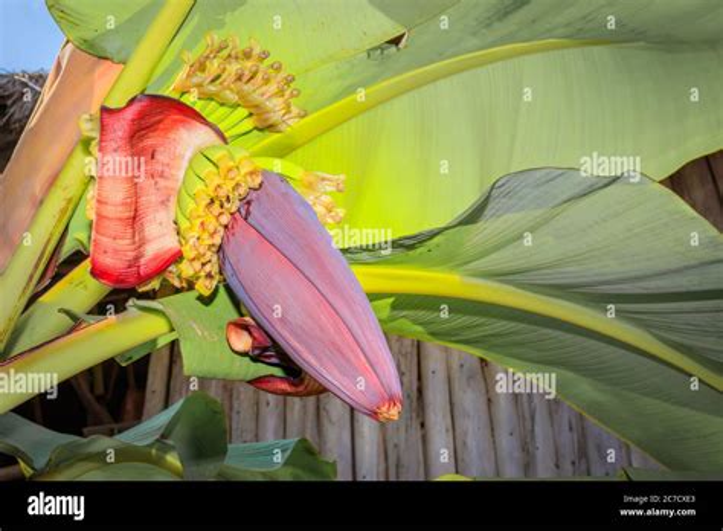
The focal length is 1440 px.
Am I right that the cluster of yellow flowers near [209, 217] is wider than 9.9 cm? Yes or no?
no
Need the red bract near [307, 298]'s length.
close to 19.8 cm
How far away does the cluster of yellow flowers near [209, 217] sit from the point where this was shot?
Estimated at 111.6 cm.
